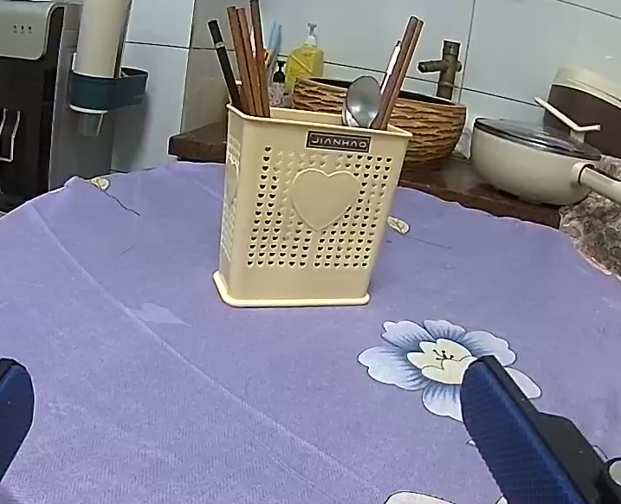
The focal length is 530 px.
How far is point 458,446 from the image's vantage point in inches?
12.10

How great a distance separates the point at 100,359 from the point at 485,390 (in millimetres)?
281

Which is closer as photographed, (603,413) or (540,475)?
(540,475)

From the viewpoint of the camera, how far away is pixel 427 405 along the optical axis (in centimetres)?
34.5

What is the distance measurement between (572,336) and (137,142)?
976 mm

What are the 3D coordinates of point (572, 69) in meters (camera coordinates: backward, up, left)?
(-1.119, 0.418, -0.642)

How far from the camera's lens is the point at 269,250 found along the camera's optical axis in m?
0.42

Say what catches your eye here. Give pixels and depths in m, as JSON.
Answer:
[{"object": "cream holder", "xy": [307, 208], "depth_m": 0.415}, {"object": "spoon", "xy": [364, 101], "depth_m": 0.460}, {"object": "purple floral table", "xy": [210, 429], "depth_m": 0.288}]

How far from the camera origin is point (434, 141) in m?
1.03

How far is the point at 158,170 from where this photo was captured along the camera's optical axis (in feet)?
2.38

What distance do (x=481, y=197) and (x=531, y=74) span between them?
565 millimetres

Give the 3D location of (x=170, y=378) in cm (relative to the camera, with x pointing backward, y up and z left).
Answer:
(-32.2, -8.1, 8.7)

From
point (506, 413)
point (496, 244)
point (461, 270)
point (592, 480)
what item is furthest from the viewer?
point (496, 244)

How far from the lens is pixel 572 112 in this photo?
1.10 m

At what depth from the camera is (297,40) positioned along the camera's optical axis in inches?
53.92

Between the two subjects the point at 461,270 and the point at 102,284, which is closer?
the point at 102,284

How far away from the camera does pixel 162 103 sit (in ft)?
3.55

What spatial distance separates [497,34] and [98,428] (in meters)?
1.36
